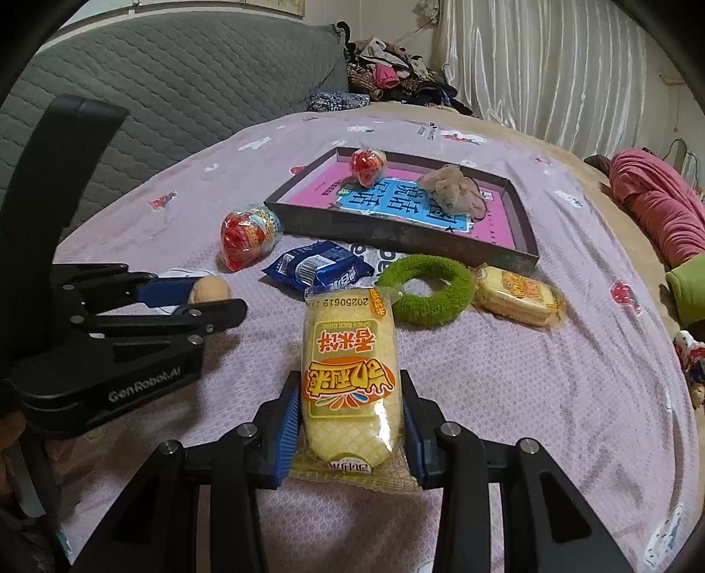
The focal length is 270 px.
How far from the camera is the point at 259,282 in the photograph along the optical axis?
9.11 inches

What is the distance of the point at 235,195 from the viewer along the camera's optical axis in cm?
35.1

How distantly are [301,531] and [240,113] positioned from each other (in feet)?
3.44

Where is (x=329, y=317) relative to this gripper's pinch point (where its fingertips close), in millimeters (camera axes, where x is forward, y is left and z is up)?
(-12, 10, 33)

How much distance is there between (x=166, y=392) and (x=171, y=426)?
0.08 meters

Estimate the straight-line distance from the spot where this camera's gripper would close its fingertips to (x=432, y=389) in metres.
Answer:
0.06

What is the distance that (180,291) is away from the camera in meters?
0.15

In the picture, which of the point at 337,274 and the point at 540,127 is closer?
the point at 337,274

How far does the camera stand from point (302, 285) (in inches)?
8.30

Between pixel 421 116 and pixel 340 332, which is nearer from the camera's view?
pixel 340 332

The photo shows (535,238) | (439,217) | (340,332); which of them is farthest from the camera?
(439,217)

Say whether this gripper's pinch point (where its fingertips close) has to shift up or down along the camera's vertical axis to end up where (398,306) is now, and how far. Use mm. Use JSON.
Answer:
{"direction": "up", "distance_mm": 37}

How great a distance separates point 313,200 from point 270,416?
0.31 meters

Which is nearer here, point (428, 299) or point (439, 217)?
point (428, 299)

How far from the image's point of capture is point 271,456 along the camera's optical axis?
0.220ft

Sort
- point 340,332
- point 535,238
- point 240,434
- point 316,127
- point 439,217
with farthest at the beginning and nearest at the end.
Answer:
point 316,127
point 439,217
point 535,238
point 340,332
point 240,434

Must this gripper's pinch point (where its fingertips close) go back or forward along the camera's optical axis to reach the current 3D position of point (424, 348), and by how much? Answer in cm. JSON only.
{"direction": "forward", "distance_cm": 4.7}

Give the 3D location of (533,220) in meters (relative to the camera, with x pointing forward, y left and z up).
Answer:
(0.317, -0.269, 0.130)

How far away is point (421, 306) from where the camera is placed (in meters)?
0.18

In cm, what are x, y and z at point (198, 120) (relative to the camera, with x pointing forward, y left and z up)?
(56.7, 45.3, 56.2)

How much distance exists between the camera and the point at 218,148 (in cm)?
52.7

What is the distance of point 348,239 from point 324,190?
0.414 ft

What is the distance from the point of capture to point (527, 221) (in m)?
0.27

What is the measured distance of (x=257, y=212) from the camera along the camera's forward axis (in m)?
0.24

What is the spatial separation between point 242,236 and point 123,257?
0.655 ft

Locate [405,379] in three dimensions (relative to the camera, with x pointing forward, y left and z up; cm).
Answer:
(10.7, -2.3, -2.9)

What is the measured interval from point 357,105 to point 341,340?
4.601 feet
